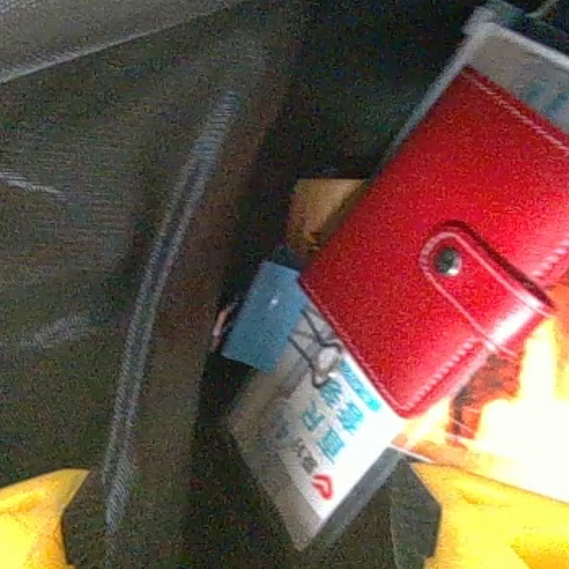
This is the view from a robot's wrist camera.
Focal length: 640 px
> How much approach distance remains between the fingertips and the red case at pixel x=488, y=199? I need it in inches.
5.1 inches
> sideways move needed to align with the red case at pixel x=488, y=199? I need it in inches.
3.2 inches right
